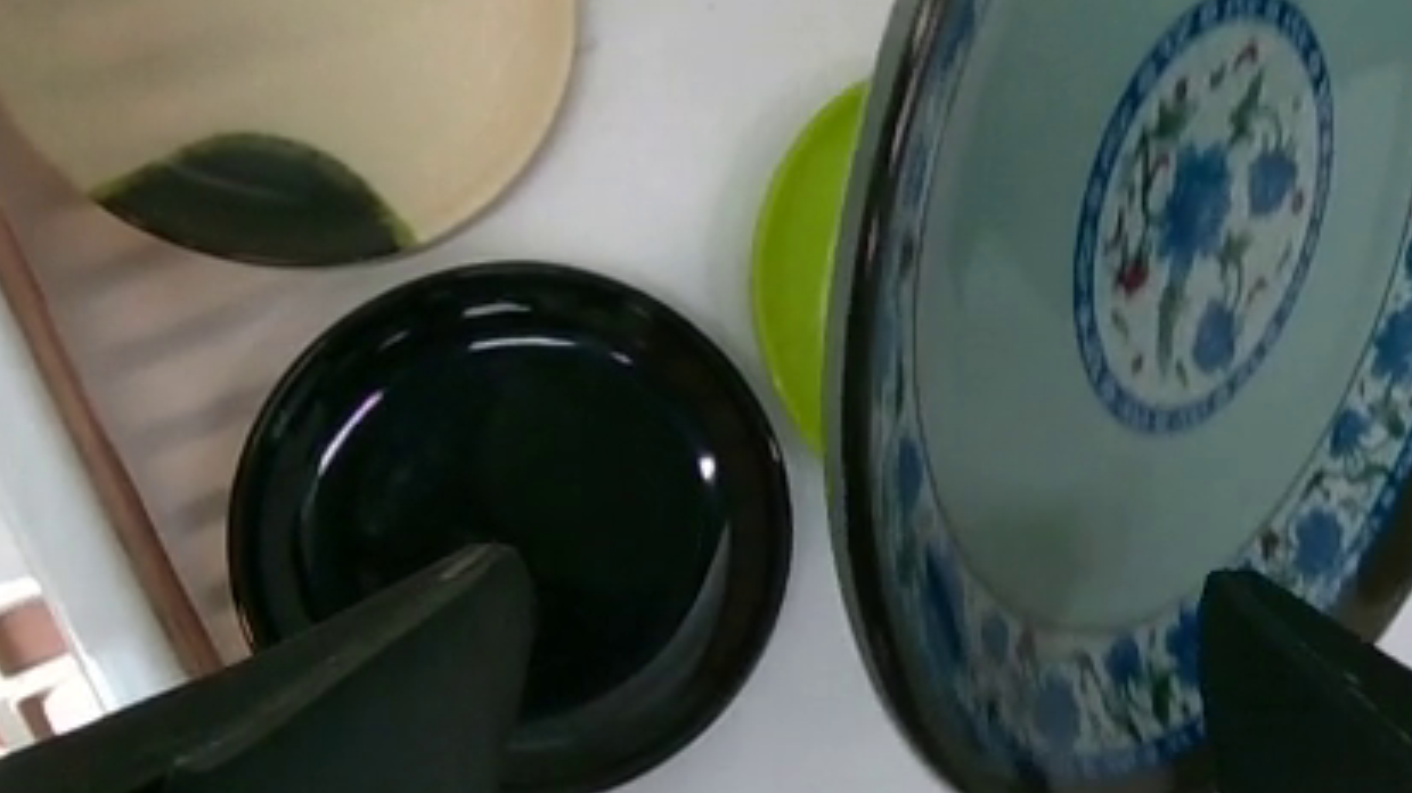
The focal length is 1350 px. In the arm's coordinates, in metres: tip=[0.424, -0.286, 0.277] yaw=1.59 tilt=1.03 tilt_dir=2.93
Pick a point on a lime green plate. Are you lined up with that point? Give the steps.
Lime green plate: at (791, 261)
Going straight down, the gripper lands at: (854, 586)
Offset right in the image ≈ 0.059 m, after correcting for the viewing angle (in raw pixels, the point is left of the landing spot)
Offset up in the image ≈ 0.097 m
Image right, in the arm's axes = (cos(yaw), sin(yaw)) = (cos(1.59), sin(1.59)) = (-0.019, 1.000)
Image up, in the arm's axes = (-sin(yaw), cos(yaw)) = (-1.000, -0.019)
Move = offset right × image right + offset up × image up = 0.059 × (-0.019, 1.000) + 0.097 × (-1.000, -0.019) = (-0.098, 0.057) m
New position = tip + move = (0.424, -0.286) + (-0.098, 0.057) = (0.326, -0.229) m
Distance to move = √((-0.098)² + 0.057²) = 0.113 m
Lined up (within 0.02 m)? 0.113 ≥ 0.02, so no
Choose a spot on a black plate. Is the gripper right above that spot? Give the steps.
Black plate: at (541, 408)
Going straight down, the gripper lands at: (854, 586)
Offset right in the image ≈ -0.013 m
Offset up in the image ≈ 0.048 m
Image right, in the arm's axes = (cos(yaw), sin(yaw)) = (cos(1.59), sin(1.59)) = (-0.019, 1.000)
Image up, in the arm's axes = (-sin(yaw), cos(yaw)) = (-1.000, -0.019)
Move = offset right × image right + offset up × image up = -0.013 × (-0.019, 1.000) + 0.048 × (-1.000, -0.019) = (-0.048, -0.014) m
New position = tip + move = (0.424, -0.286) + (-0.048, -0.014) = (0.376, -0.300) m
Distance to move = √((-0.048)² + (-0.014)²) = 0.050 m
Lined up (within 0.02 m)? 0.050 ≥ 0.02, so no
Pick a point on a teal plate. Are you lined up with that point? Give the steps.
Teal plate: at (1218, 158)
Going straight down, the gripper lands at: (854, 586)
Offset right in the image ≈ 0.043 m
Offset up in the image ≈ 0.052 m
Image right, in the arm's axes = (cos(yaw), sin(yaw)) = (cos(1.59), sin(1.59)) = (-0.019, 1.000)
Image up, in the arm's axes = (-sin(yaw), cos(yaw)) = (-1.000, -0.019)
Move = offset right × image right + offset up × image up = 0.043 × (-0.019, 1.000) + 0.052 × (-1.000, -0.019) = (-0.053, 0.042) m
New position = tip + move = (0.424, -0.286) + (-0.053, 0.042) = (0.371, -0.244) m
Distance to move = √((-0.053)² + 0.042²) = 0.068 m
Lined up (within 0.02 m)? 0.068 ≥ 0.02, so no
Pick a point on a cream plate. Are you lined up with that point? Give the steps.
Cream plate: at (275, 15)
Going straight down, the gripper lands at: (854, 586)
Offset right in the image ≈ -0.089 m
Offset up in the image ≈ 0.156 m
Image right, in the arm's axes = (cos(yaw), sin(yaw)) = (cos(1.59), sin(1.59)) = (-0.019, 1.000)
Image up, in the arm's axes = (-sin(yaw), cos(yaw)) = (-1.000, -0.019)
Move = offset right × image right + offset up × image up = -0.089 × (-0.019, 1.000) + 0.156 × (-1.000, -0.019) = (-0.154, -0.092) m
New position = tip + move = (0.424, -0.286) + (-0.154, -0.092) = (0.270, -0.378) m
Distance to move = √((-0.154)² + (-0.092)²) = 0.179 m
Lined up (within 0.02 m)? 0.179 ≥ 0.02, so no
